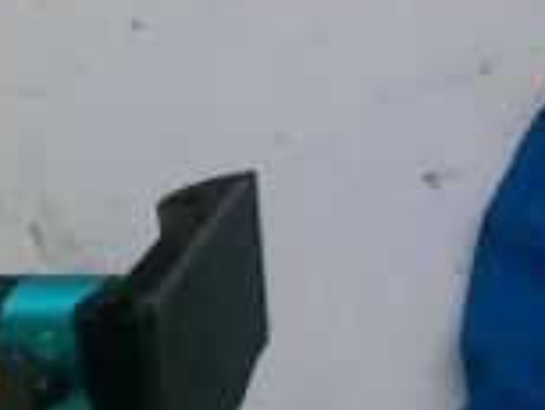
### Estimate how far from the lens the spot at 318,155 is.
Somewhere near 27.8 centimeters.

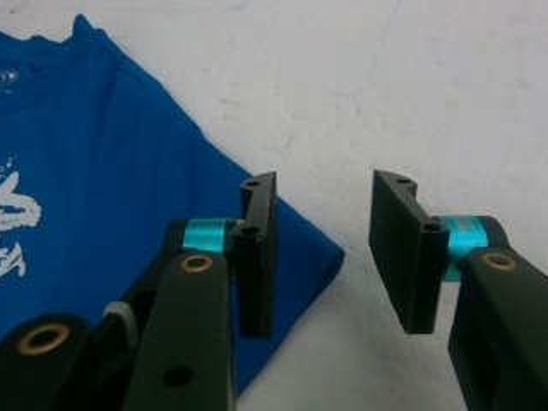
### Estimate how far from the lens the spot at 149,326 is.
Somewhere near 5.8 centimeters.

